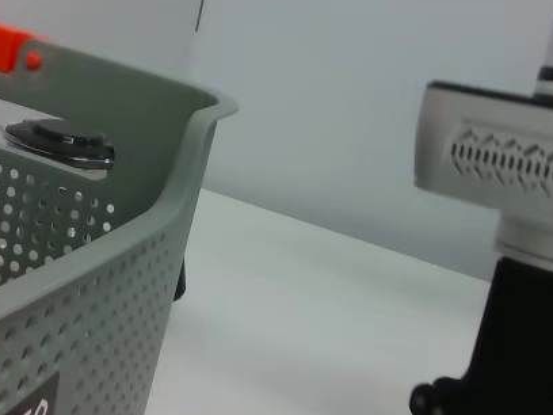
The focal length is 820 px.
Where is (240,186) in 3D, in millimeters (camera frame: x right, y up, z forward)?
(-42, 24, 955)

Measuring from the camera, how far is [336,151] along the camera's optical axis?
0.919m

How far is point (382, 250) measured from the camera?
2.833ft

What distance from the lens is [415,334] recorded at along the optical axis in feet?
2.195

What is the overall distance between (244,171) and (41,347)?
2.298 ft

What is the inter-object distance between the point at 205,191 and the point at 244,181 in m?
0.059

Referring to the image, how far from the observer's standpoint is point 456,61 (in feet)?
2.847

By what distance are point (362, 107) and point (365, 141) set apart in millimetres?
37

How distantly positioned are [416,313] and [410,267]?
0.116 meters

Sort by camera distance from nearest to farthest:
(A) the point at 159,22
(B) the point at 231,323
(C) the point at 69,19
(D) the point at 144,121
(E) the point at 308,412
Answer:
1. (D) the point at 144,121
2. (E) the point at 308,412
3. (B) the point at 231,323
4. (C) the point at 69,19
5. (A) the point at 159,22

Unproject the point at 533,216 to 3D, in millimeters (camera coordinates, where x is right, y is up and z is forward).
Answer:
(103, -3, 340)

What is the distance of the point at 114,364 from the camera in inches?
12.75

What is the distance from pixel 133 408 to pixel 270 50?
60.1 centimetres

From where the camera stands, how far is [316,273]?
74.9cm

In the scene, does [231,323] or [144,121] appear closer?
[144,121]

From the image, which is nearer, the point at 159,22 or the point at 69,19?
the point at 69,19

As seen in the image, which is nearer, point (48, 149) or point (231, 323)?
point (48, 149)

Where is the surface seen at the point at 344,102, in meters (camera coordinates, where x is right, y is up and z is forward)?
(0.075, 0.115, 0.905)

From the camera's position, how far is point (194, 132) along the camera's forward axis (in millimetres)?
325

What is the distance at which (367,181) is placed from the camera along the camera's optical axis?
0.917m

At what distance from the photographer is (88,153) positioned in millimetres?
526

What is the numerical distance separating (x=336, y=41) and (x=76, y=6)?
1.021 ft

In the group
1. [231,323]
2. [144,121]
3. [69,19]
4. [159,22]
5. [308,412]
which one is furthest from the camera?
[159,22]
